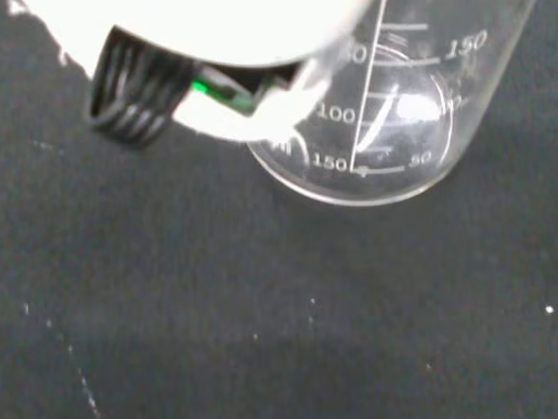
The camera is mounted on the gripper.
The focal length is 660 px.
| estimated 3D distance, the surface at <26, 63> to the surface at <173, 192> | 2.4 in |
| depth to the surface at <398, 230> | 6.3 in |
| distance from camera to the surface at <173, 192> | 6.5 in |
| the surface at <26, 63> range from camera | 7.3 in |
